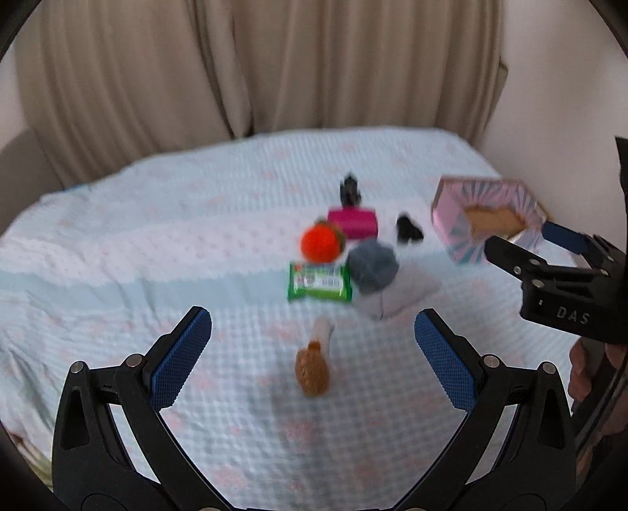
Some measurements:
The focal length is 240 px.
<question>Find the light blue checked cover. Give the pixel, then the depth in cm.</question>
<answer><157, 244>, 52 centimetres</answer>
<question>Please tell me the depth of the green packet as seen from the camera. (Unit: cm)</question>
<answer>42</answer>
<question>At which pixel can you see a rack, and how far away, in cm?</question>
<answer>No rack in view</answer>
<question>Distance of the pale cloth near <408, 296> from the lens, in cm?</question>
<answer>45</answer>
